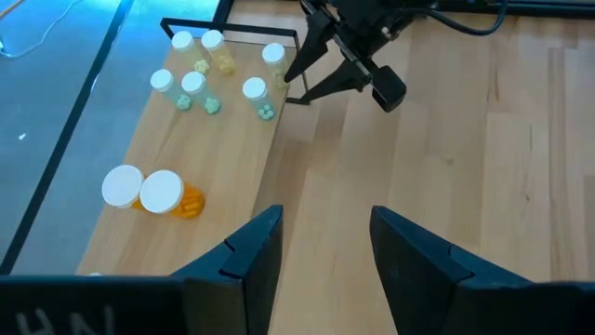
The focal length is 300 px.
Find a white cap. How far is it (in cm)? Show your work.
Pixel: (123, 181)
Endpoints: (116, 207), (127, 164)
Apparent size = sqrt((127 - 116)^2 + (207 - 164)^2) = 44 px
Physical size ≈ 4.7 cm
Depth = focal length * physical size / apparent size = 300 * 4.7 / 44 = 32.0 cm
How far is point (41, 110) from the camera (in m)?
1.669
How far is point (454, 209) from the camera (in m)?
0.468
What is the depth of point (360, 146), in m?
0.522
